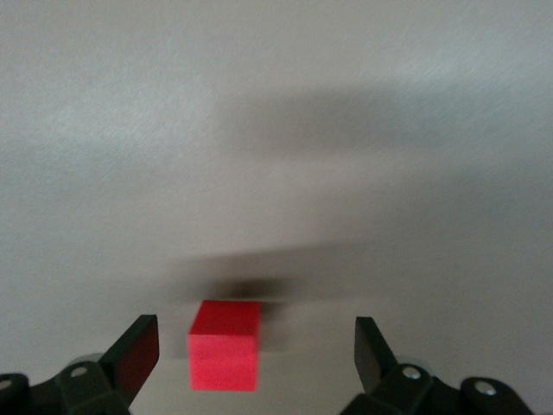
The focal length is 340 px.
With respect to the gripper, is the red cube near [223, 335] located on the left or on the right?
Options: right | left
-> left
